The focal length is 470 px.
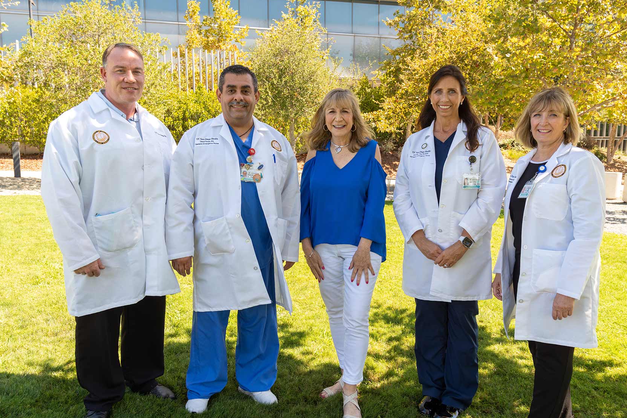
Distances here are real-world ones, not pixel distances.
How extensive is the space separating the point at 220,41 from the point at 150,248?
79.6ft

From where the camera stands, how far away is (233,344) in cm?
482

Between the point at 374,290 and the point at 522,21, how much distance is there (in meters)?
8.37

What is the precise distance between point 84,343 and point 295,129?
1843cm

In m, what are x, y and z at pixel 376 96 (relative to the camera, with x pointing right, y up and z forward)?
(3.33, 5.89, 24.44)

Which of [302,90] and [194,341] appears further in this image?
[302,90]

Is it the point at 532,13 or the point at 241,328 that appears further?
the point at 532,13

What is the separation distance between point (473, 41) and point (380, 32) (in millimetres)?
17439

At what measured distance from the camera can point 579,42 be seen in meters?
11.0

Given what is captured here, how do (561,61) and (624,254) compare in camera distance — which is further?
(561,61)

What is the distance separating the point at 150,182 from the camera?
3397 millimetres

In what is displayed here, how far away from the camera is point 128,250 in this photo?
3343mm

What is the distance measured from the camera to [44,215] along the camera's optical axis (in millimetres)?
11046

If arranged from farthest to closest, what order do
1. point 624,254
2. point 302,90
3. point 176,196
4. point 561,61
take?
1. point 302,90
2. point 561,61
3. point 624,254
4. point 176,196

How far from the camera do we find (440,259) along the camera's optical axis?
3363mm

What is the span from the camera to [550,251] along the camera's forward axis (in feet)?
9.42

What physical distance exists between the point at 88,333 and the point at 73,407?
0.68 m

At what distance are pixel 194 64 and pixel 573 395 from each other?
22345 millimetres

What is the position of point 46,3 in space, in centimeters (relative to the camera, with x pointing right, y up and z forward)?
(-1603, 1231, 2792)

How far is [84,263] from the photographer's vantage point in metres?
3.10

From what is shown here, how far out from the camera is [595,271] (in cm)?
288

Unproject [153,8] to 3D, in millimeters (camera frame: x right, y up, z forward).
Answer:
(-10045, 12590, 29181)

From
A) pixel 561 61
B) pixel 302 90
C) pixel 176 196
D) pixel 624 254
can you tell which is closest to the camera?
pixel 176 196
